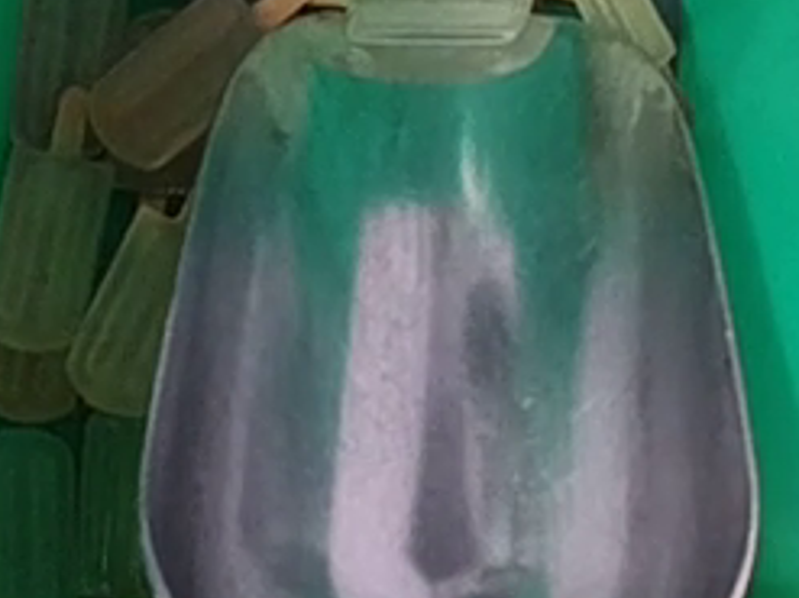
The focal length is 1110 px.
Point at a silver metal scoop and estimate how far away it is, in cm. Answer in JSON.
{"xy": [451, 486], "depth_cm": 10.7}
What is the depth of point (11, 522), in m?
0.134
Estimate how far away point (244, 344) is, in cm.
11.0
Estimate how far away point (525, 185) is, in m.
0.121
